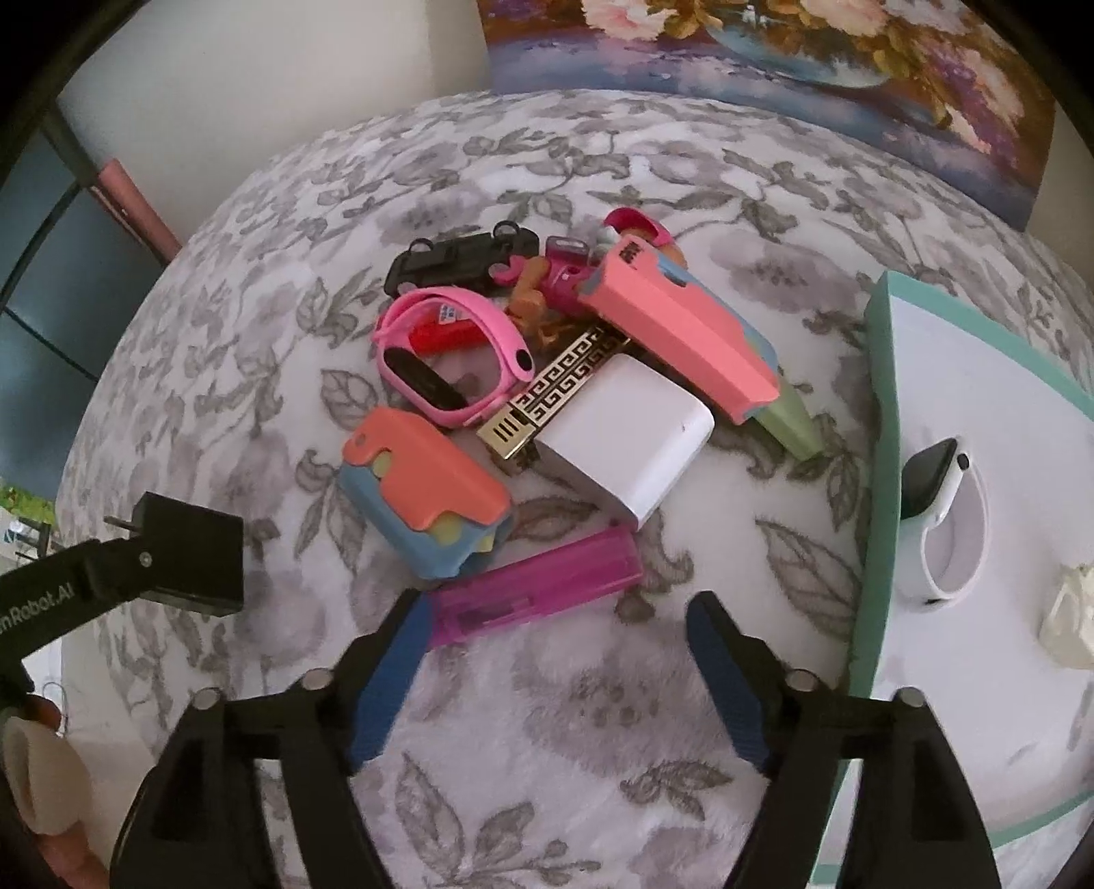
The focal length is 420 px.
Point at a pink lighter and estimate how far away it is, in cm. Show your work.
Pixel: (586, 569)
Edges: (520, 561), (540, 616)
Size in pixels = sqrt((540 - 520)**2 + (616 - 561)**2) = 59 px
Actual size ~ 1.9 cm
Depth = focal length * actual size / size in pixels = 420 * 1.9 / 59 = 13.5 cm
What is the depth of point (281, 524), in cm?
16.6
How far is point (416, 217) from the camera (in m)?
0.225
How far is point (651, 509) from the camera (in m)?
0.123
